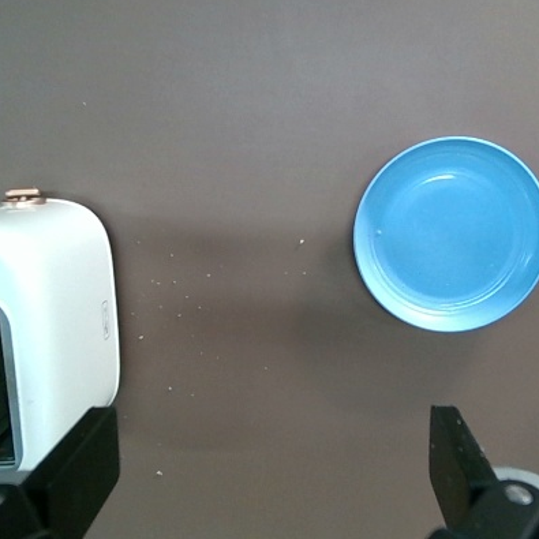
**Question:** If air were blown at the toaster from the outside inward toward the photo's middle, which way would the toaster be pushed, left or right? Answer in JSON.
**Answer:** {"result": "right"}

**Question:** To put the toaster dead centre, is aiming the camera a bit more to the left the correct fix? Answer in JSON.
**Answer:** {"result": "yes"}

